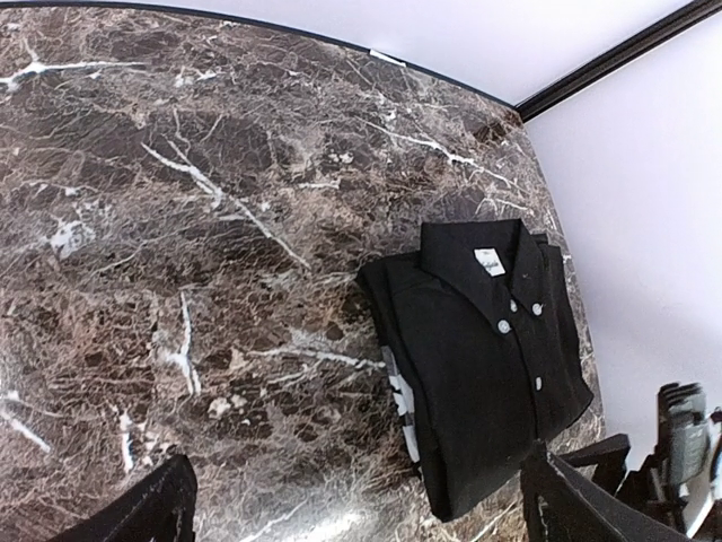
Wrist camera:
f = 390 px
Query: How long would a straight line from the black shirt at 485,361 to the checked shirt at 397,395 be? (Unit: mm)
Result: 78
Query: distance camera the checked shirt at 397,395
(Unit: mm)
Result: 301
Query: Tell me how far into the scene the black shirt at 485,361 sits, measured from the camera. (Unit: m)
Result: 0.302
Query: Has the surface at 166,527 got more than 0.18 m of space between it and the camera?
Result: nope
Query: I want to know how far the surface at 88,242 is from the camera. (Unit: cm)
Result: 22.3
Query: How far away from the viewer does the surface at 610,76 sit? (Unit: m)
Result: 0.558
